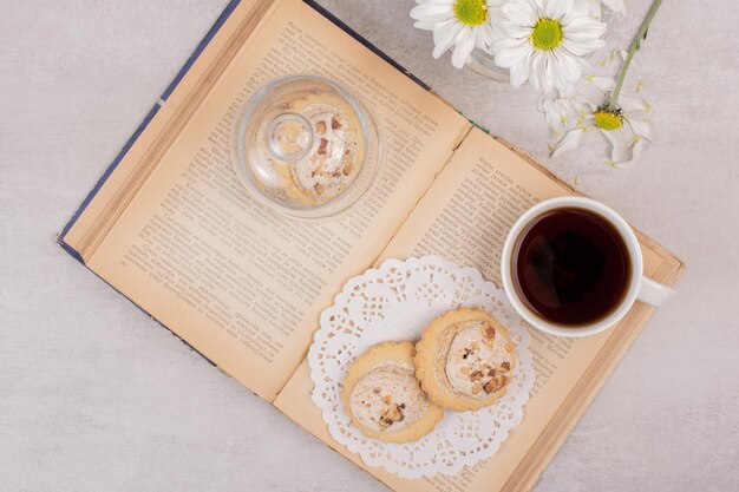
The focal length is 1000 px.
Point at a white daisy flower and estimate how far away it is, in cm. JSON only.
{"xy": [602, 122], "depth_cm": 59.2}
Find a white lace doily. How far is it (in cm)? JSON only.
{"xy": [405, 320], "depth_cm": 58.8}
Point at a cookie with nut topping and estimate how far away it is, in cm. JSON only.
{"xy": [464, 360], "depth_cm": 57.2}
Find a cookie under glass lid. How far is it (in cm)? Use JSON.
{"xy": [306, 146], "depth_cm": 55.1}
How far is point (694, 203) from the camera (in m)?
0.607
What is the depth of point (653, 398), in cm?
61.4
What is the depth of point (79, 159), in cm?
61.5
